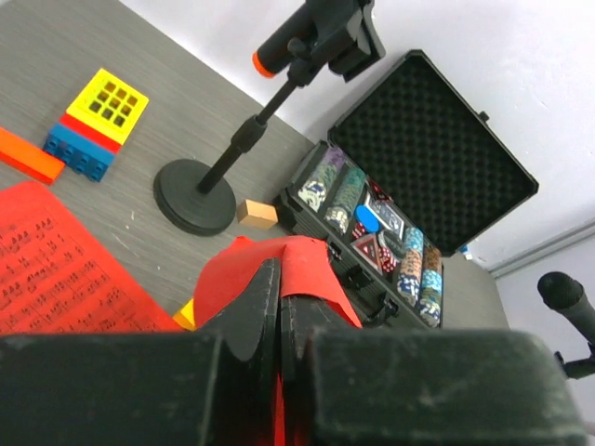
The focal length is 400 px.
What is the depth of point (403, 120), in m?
0.702
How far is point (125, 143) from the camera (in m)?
0.490
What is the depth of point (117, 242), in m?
0.415
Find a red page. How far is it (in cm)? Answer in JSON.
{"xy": [5, 269], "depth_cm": 33.4}
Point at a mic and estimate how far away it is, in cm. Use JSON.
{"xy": [560, 290], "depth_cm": 51.6}
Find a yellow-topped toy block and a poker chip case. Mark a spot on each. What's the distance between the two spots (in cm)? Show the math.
Yellow-topped toy block: at (109, 106), depth ~ 45.9 cm
Poker chip case: at (412, 149), depth ~ 71.9 cm
Difference in the image plane ~ 43.0 cm
Depth difference = 71.9 - 45.9 = 26.0 cm
Straight-line distance = sqrt(difference in the image plane**2 + depth difference**2) = sqrt(43.0**2 + 26.0**2) = 50.2 cm
